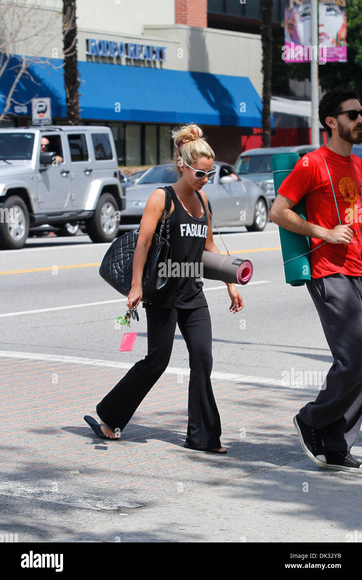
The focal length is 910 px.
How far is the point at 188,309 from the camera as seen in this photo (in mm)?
5312

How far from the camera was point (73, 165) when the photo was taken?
18484mm

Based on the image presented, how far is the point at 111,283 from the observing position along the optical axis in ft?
17.6

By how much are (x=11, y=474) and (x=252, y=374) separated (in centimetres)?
318

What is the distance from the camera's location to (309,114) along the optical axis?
4331 cm

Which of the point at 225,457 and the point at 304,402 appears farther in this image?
the point at 304,402

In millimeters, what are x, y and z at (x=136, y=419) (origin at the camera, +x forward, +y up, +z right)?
(6219, -887, -305)

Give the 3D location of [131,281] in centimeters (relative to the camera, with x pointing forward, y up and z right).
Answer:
(521, 5, -28)

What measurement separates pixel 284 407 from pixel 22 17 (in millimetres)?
21257

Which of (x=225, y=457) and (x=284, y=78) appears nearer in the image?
(x=225, y=457)

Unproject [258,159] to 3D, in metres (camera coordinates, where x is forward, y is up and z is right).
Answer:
(26.50, 3.79, 2.26)

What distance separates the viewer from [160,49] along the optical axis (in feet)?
110

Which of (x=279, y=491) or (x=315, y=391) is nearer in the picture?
(x=279, y=491)

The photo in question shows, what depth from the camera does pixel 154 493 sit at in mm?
4637

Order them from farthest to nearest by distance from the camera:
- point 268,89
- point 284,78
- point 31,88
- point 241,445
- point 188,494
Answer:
point 284,78 > point 268,89 > point 31,88 > point 241,445 > point 188,494

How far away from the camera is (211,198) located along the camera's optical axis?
806 inches

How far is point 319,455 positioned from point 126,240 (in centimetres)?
165

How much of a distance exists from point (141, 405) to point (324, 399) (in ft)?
6.71

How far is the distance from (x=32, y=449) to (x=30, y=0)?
1002 inches

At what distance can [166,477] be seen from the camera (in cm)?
491

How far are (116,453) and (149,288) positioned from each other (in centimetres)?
102

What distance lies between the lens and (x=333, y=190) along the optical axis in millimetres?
4809

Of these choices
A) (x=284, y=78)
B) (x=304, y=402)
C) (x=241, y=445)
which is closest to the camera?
(x=241, y=445)
